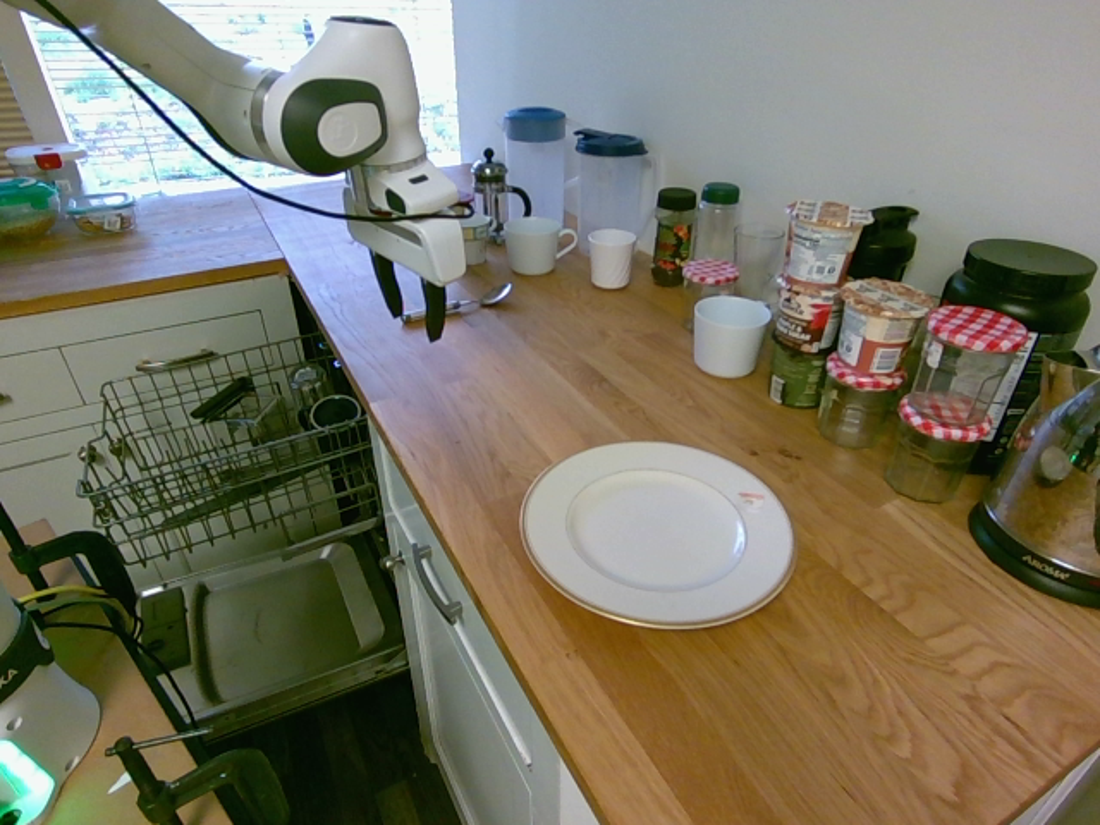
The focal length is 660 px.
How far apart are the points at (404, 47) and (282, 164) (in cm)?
16.6
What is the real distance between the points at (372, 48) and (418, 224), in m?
0.164
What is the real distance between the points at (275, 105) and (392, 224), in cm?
18.9
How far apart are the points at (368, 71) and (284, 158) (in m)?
0.116
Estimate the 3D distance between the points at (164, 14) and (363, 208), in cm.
26.8
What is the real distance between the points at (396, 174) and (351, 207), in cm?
13.9
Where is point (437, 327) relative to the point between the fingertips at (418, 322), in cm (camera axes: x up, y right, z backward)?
-1.2, 3.1, 4.1
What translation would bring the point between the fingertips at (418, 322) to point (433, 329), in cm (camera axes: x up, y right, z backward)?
-1.4, 2.8, 4.3
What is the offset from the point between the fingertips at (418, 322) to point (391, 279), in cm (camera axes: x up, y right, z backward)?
5.3, -3.3, 1.1
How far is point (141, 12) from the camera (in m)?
0.547
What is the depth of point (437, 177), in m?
0.707
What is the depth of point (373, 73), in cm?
62.9
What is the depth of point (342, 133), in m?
0.609
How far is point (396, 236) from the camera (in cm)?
75.6
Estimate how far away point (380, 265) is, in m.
0.837
